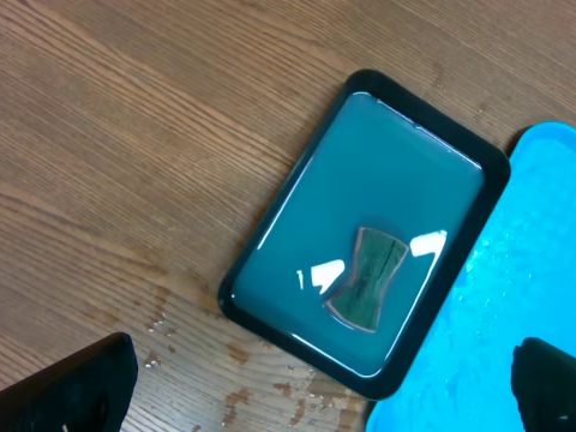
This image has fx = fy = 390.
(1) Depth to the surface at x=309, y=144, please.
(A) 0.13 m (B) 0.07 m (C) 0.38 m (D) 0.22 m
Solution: (C) 0.38 m
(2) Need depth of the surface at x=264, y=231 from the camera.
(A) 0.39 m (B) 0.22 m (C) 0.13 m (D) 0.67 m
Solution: (A) 0.39 m
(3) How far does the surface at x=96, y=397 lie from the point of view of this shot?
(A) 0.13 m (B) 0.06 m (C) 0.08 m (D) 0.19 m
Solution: (C) 0.08 m
